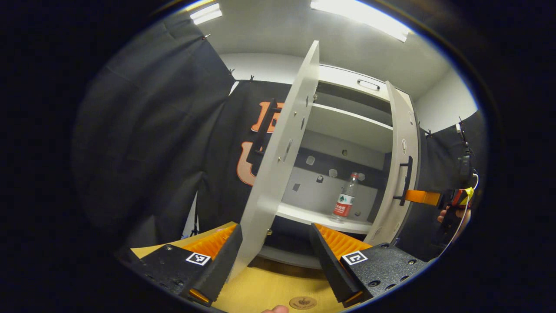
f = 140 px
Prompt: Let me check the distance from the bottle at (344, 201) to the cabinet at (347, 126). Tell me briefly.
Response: 35.7 centimetres

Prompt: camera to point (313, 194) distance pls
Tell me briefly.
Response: I'd estimate 66.8 centimetres.

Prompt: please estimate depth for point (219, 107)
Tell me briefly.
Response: Around 96.4 centimetres.

